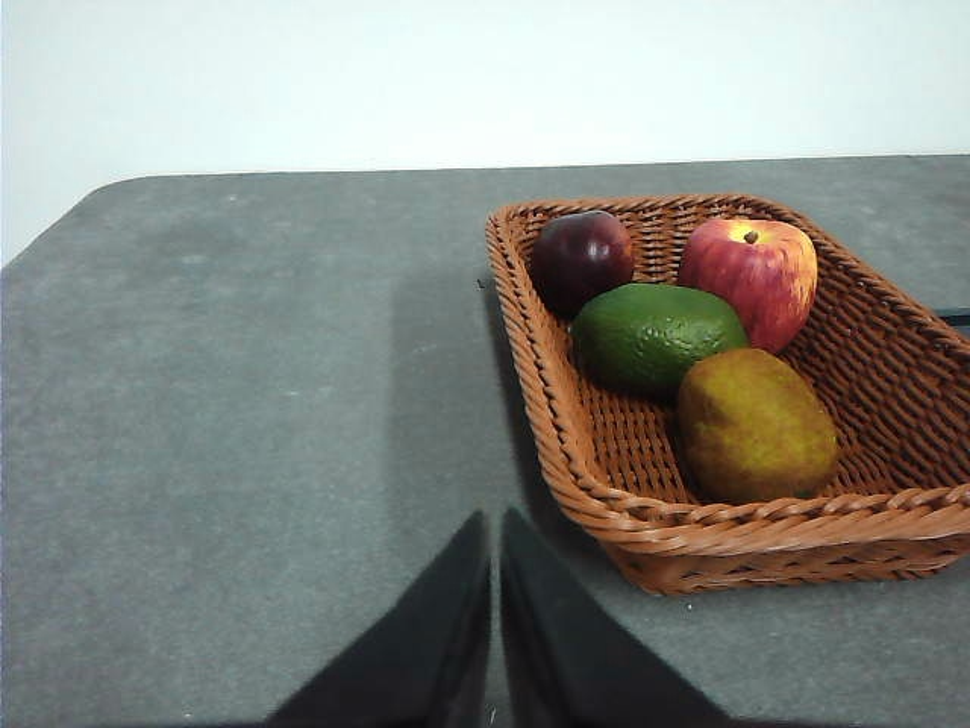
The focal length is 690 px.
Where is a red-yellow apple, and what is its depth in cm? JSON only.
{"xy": [749, 273], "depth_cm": 34.1}
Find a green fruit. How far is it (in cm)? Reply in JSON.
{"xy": [655, 334], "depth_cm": 31.5}
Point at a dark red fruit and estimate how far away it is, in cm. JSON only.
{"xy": [581, 257], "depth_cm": 38.1}
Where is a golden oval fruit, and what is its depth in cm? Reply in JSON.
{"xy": [754, 425], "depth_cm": 26.1}
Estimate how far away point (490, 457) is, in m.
0.323
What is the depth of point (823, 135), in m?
0.751
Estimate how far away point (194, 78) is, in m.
0.630
